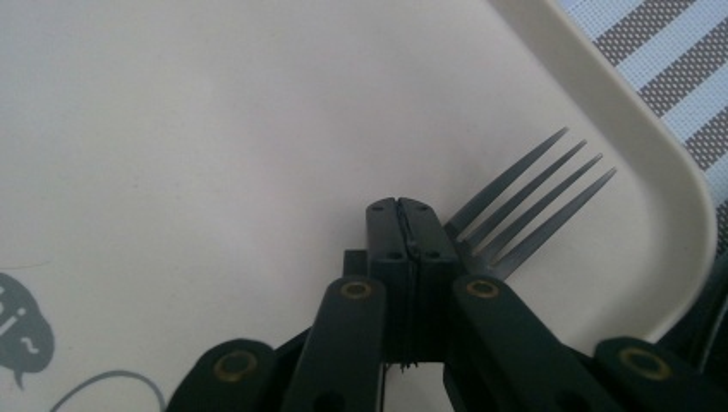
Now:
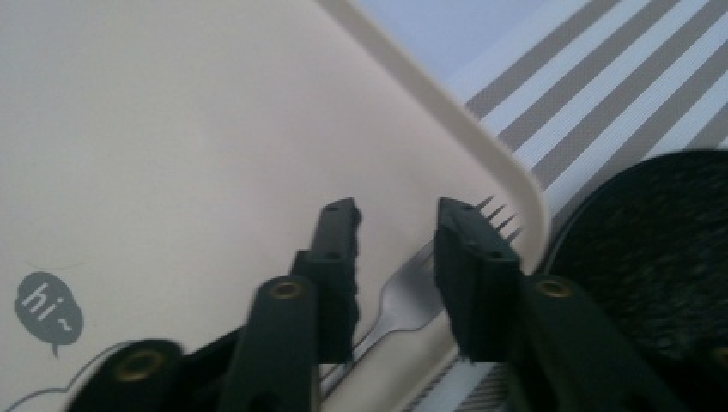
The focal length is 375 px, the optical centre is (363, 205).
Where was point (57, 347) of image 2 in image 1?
[21, 375]
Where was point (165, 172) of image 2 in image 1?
[157, 134]
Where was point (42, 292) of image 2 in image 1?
[0, 301]
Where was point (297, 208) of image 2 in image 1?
[343, 195]
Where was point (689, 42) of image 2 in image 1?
out of view
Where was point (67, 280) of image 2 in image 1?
[29, 284]
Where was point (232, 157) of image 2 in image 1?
[251, 114]
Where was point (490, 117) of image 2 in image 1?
[629, 63]
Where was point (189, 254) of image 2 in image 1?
[193, 255]
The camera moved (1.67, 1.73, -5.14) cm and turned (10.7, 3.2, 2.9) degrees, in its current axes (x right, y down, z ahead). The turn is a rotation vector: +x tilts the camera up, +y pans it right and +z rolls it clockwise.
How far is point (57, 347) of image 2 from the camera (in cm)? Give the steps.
Match in image 1: (21, 375)
Lens distortion: small
Corrected for the turn = (21, 375) rotated by (-10.7, -3.2, -2.9) degrees = (-53, 504)
Disparity in y = 504 - 347 = 157 px
Pixels from centre = 504 - 205 = 299 px
Depth = (focal length * move down - pixels from centre * move ahead) / disparity = (375 * 1.73 - 299 * (-5.14)) / 157 = (648.75 - (-1536.86)) / 157 = 2185.61 / 157 = 13.9 cm
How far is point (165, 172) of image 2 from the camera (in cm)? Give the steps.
Match in image 1: (157, 134)
Lens distortion: small
Corrected for the turn = (157, 134) rotated by (-10.7, -3.2, -2.9) degrees = (131, 215)
Disparity in y = 215 - 172 = 43 px
Pixels from centre = 215 - 205 = 10 px
Depth = (focal length * move down - pixels from centre * move ahead) / disparity = (375 * 1.73 - 10 * (-5.14)) / 43 = (648.75 - (-51.4)) / 43 = 700.15 / 43 = 16.3 cm
